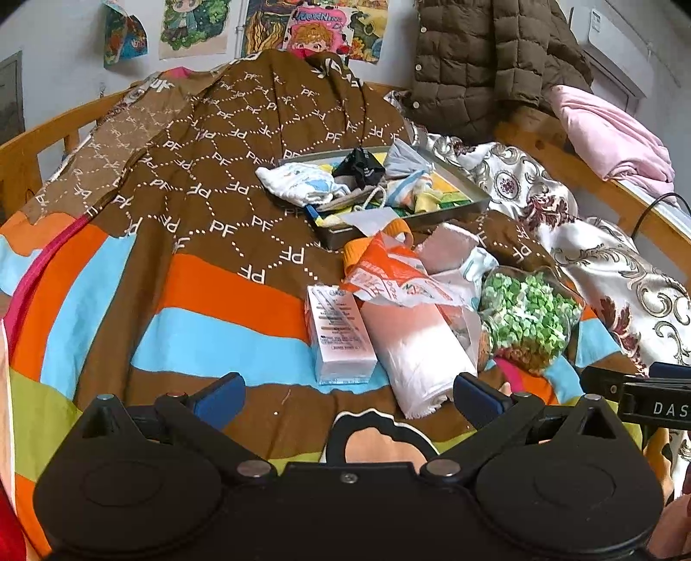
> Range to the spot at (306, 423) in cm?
That's 24.2 cm.
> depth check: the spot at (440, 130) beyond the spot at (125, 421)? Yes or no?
Yes.
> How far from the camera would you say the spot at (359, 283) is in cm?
Maybe 25.0 cm.
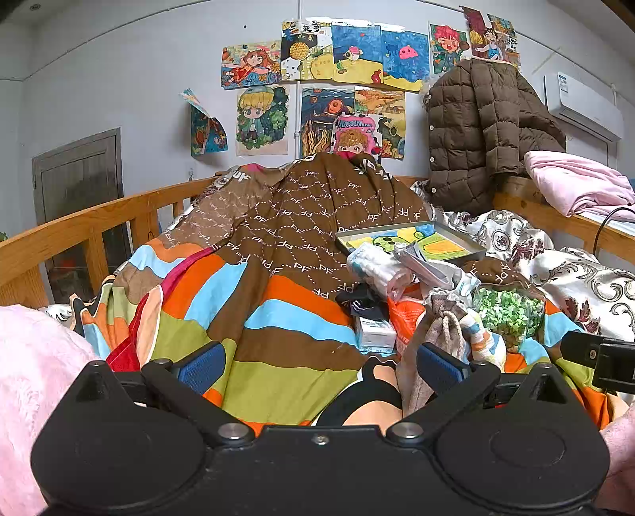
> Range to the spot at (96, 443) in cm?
That's 4.3 cm.
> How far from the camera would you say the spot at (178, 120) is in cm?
Maybe 130.4 cm.
